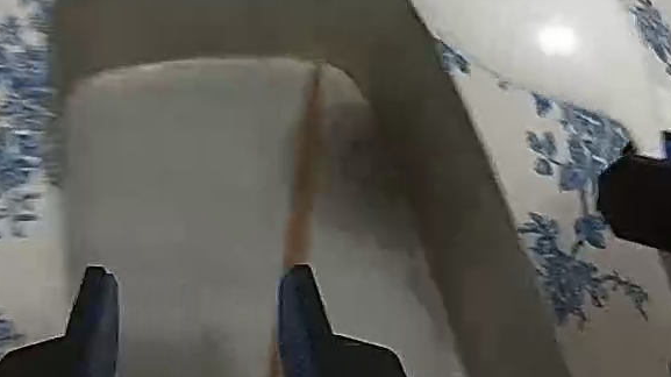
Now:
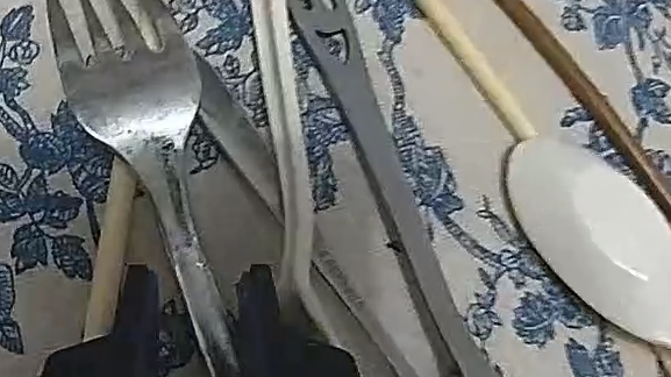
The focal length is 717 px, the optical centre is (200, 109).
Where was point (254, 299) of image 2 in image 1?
on the gripper
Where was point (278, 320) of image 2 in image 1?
on the gripper
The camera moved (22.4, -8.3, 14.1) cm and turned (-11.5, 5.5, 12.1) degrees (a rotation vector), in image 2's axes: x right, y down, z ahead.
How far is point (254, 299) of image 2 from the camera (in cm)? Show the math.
In image 1: it moves with the camera, so can't triangulate
Estimated depth ≈ 11.0 cm
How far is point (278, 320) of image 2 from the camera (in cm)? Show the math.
In image 1: it moves with the camera, so can't triangulate
Estimated depth ≈ 10.1 cm
